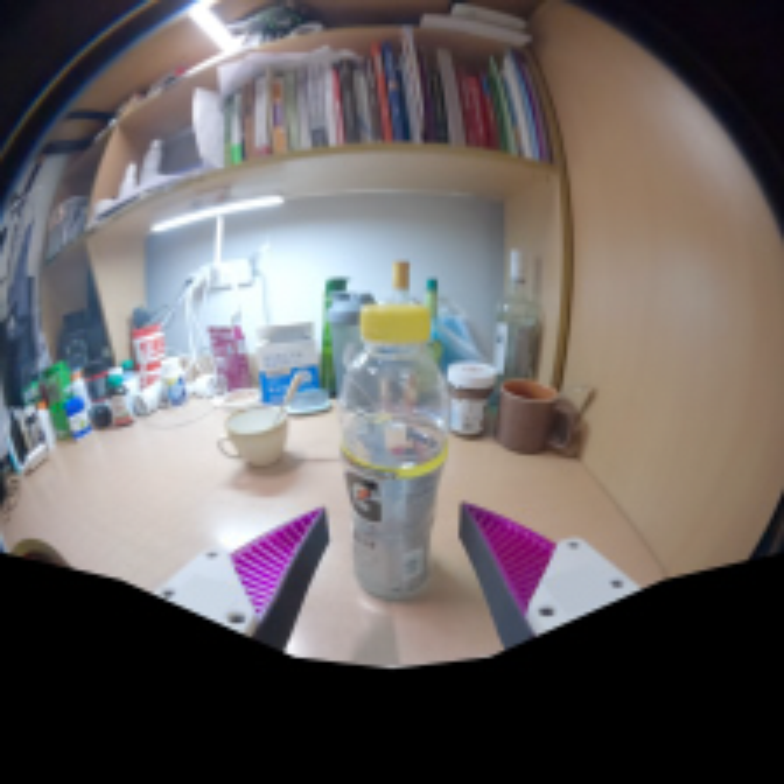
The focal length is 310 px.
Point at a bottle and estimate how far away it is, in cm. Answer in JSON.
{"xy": [393, 407], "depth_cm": 16.4}
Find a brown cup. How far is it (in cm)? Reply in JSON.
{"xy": [533, 418], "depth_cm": 43.1}
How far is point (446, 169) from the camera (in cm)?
43.8
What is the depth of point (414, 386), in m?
0.166
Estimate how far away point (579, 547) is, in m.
0.085
